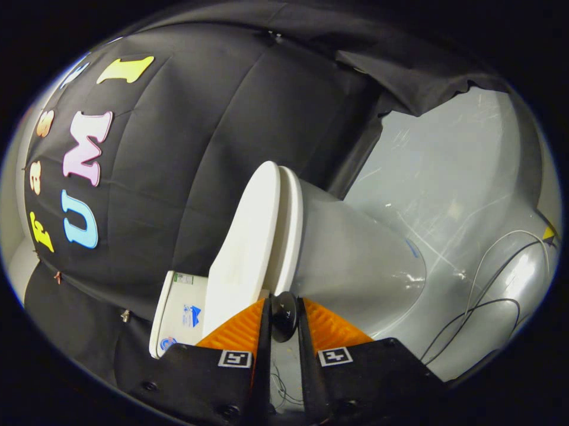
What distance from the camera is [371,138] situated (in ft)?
3.261

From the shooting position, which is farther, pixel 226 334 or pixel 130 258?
pixel 130 258

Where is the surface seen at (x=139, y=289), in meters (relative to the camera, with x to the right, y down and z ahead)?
(-0.828, 0.498, 0.759)

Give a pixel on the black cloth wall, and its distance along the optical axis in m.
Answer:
[182,148], 0.627 m

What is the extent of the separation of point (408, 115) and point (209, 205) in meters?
1.270

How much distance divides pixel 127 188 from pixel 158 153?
22.4 centimetres

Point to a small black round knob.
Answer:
(284,318)

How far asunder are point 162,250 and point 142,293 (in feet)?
1.372

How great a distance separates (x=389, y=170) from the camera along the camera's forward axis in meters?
0.876

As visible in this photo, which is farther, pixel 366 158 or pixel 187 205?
pixel 366 158

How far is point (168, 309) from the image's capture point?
42.2cm

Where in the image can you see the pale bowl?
(360, 260)

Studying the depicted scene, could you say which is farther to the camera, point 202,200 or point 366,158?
point 366,158

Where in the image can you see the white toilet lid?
(248, 236)

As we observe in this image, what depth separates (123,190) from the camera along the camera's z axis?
1.921ft

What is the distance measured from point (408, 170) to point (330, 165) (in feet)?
1.333

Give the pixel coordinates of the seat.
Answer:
[290,225]

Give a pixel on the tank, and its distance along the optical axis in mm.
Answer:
(181, 313), 431 mm

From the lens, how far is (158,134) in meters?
0.561

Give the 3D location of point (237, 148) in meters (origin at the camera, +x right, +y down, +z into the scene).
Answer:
(-0.187, -0.297, 0.705)

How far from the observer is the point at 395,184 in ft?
2.646

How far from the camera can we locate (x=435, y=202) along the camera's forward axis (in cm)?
56.6

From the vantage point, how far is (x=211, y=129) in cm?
63.6
